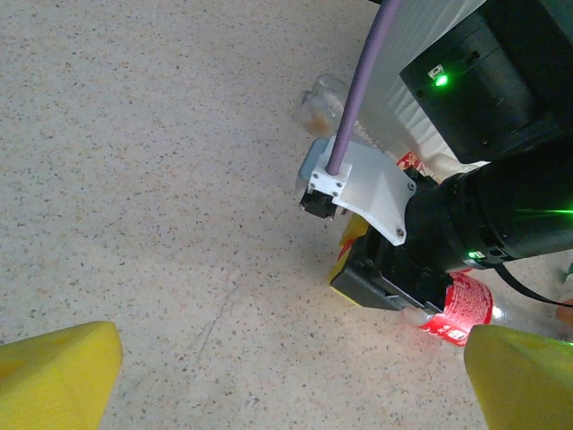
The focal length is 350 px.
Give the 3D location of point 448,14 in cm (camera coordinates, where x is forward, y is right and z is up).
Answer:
(28.4, 13.4, 16.5)

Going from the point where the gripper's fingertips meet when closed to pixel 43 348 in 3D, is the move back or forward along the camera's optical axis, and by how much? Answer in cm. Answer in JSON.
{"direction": "back", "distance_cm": 1.9}

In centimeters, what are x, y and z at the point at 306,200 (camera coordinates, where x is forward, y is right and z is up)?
(22.5, 1.3, 0.9)

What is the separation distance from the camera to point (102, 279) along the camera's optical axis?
0.268m

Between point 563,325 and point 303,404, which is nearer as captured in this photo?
point 303,404

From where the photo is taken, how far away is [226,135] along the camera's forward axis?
358 millimetres

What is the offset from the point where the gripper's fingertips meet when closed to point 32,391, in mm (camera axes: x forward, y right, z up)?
(-29, -49, 1)

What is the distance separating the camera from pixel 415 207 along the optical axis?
226 millimetres

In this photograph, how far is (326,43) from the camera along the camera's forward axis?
0.467m

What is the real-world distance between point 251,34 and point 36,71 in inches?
9.31

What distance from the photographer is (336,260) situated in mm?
335

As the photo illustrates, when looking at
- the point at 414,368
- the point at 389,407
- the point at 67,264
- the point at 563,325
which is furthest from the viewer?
the point at 563,325

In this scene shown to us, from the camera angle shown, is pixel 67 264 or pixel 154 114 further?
pixel 154 114

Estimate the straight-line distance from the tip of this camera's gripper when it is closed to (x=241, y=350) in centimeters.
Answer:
20.1

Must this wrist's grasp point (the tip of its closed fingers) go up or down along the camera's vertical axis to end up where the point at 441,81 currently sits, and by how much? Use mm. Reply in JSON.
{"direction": "up", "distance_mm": 96}

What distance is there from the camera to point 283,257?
32.0 cm

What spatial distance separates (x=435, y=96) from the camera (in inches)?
6.60

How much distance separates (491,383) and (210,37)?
0.433 meters

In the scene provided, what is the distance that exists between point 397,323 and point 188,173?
0.242 metres

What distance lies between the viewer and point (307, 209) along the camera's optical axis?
0.758ft

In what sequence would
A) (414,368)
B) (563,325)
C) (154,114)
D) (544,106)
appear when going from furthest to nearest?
(563,325) → (154,114) → (414,368) → (544,106)

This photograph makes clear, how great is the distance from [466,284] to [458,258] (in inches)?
3.93

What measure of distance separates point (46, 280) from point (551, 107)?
32.5 cm

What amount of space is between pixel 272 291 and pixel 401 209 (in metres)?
0.134

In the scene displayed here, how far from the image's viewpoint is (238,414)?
25.7 centimetres

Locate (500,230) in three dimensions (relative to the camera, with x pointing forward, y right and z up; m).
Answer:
(0.183, 0.114, -0.009)

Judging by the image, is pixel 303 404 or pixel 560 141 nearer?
pixel 560 141
